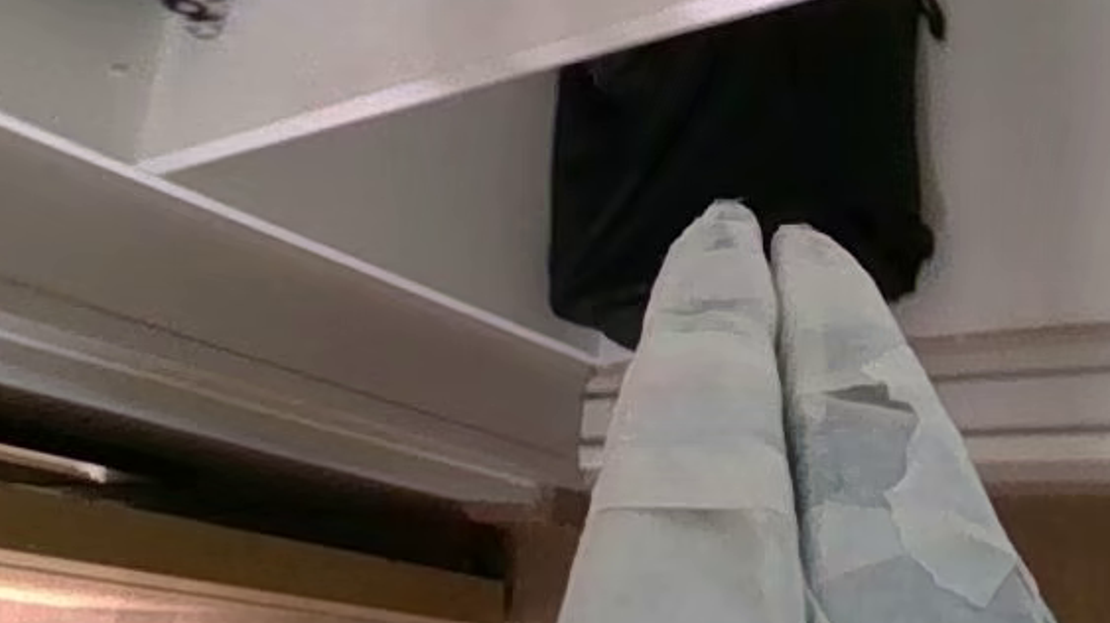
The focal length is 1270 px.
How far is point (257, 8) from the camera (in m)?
0.737
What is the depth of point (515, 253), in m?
1.046
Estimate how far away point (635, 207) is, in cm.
100.7
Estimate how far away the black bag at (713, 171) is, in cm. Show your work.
Real span ≈ 30.7 cm
Endpoints: (552, 202), (916, 134)
Span in the image = √((916 − 552)² + (202 − 134)²) = 370 px
Distance = focal length × real span / span in the image = 1270 × 30.7 / 370 = 105.4 cm
